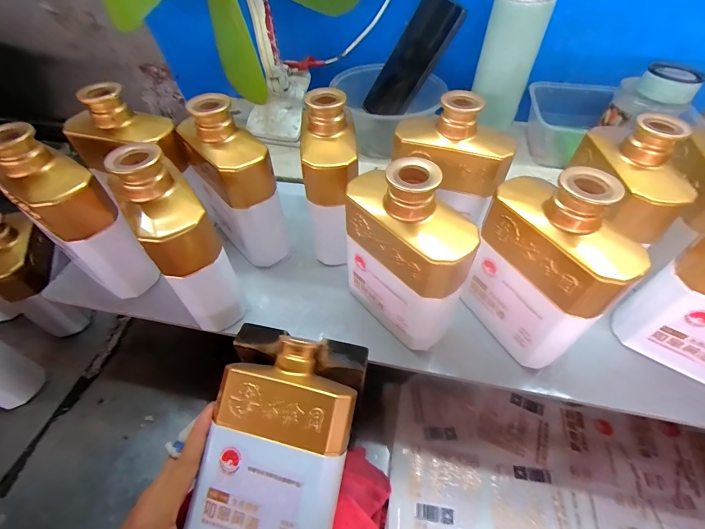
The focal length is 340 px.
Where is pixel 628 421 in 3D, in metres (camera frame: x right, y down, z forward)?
(0.319, 0.182, 0.393)

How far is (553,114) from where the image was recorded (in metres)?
0.547

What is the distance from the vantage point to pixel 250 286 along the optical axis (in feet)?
1.314

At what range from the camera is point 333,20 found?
500mm

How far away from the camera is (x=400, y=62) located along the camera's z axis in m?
0.463

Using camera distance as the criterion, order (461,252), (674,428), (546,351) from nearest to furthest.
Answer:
(461,252) → (546,351) → (674,428)

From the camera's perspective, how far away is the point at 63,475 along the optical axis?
0.377 m

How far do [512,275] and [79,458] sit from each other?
19.81 inches

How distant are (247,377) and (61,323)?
39.0 centimetres

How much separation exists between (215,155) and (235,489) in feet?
0.920

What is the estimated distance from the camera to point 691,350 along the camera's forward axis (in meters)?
0.288

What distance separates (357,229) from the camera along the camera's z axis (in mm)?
280

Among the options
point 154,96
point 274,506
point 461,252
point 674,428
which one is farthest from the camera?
point 154,96

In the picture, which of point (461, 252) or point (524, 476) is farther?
point (524, 476)

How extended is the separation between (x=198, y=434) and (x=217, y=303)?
0.111 metres

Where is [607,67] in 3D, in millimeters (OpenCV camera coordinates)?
(369, -284, 491)

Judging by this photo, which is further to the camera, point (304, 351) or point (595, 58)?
point (595, 58)

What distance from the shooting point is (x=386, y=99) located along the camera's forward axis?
1.616 feet

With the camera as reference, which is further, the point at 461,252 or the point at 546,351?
the point at 546,351

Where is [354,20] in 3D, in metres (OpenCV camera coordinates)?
(0.004, -0.364, 0.507)

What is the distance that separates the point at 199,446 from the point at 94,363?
0.290 m

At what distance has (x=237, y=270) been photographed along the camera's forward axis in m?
0.392

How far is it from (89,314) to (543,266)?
587 millimetres
